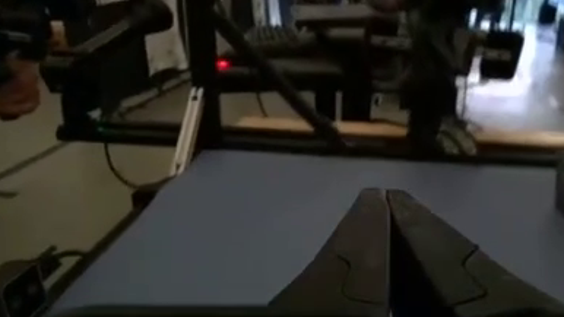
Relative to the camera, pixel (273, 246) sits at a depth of 54cm.
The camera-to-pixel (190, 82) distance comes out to 79cm.
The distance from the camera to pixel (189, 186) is 69cm.
